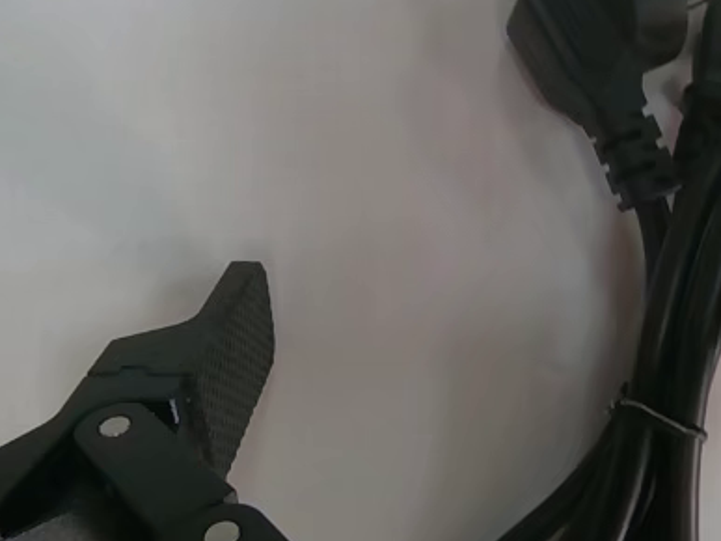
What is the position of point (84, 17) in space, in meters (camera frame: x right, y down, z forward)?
(-0.050, -0.047, 0.158)

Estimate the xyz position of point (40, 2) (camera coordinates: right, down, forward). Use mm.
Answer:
(-58, -49, 156)

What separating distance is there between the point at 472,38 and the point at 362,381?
0.248ft

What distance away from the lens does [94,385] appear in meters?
0.114

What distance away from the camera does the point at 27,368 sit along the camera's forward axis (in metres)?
0.151

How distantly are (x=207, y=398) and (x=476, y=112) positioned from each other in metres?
0.085

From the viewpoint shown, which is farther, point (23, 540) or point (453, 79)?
point (453, 79)

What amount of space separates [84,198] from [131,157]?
11mm

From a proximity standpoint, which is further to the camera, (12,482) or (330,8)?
(330,8)

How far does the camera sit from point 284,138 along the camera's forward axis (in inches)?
6.38

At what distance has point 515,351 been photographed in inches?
6.56

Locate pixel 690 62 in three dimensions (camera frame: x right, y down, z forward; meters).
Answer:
(0.074, -0.047, 0.172)

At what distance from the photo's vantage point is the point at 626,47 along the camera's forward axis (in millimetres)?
144

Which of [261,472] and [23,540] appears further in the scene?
[261,472]

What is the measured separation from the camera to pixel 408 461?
161 mm

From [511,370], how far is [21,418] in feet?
0.296

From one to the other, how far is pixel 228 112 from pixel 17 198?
0.130 feet

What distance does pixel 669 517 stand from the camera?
5.41 inches

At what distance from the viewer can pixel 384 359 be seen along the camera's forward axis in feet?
0.531

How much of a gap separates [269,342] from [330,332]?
0.014 meters

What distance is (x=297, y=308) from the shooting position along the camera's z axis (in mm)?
160
